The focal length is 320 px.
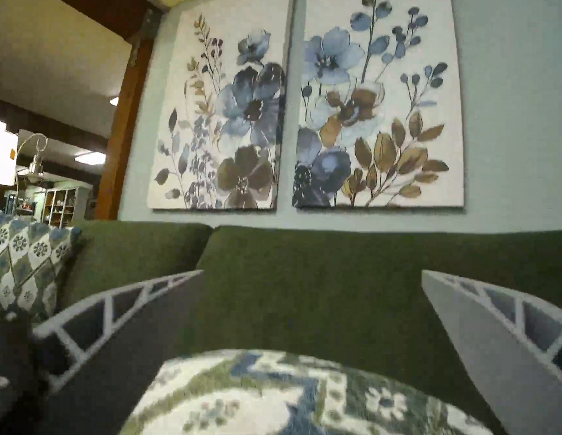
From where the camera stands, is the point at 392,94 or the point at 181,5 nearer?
the point at 392,94

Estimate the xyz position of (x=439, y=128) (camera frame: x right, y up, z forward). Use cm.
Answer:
(51.4, 28.9, 95.5)

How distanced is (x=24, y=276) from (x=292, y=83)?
1277mm

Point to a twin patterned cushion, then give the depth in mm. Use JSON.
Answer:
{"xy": [15, 267], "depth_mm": 1065}

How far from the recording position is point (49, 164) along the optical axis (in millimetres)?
5931

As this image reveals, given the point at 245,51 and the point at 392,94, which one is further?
the point at 245,51

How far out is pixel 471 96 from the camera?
3.023 ft

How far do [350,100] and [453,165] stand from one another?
45.6cm

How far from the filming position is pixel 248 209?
4.452 feet

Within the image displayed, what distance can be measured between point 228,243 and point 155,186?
0.965 meters

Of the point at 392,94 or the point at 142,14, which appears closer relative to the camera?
the point at 392,94

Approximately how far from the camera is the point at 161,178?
66.22 inches

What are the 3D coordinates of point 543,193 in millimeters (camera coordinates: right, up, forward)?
(759, 59, 789)

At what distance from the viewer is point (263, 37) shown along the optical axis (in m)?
1.421

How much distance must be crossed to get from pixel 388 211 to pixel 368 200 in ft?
0.256

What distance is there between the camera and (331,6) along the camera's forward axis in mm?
1233

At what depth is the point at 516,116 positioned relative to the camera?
2.765ft

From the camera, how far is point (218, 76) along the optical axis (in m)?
1.549
